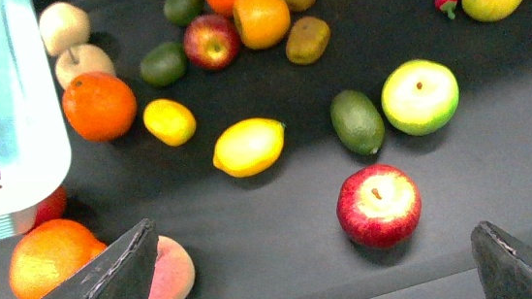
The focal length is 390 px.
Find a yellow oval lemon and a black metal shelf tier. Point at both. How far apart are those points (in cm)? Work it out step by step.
Yellow oval lemon: at (250, 148), depth: about 44.9 cm
Black metal shelf tier: at (521, 144), depth: about 43.2 cm
Gap across the image: about 30.7 cm
Depth gap = 44.9 - 43.2 = 1.7 cm
Distance = sqrt(gap across the image^2 + depth gap^2) = sqrt(30.7^2 + 1.7^2) = 30.7 cm
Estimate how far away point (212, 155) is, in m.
0.522
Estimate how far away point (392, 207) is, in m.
0.363
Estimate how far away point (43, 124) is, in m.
0.271
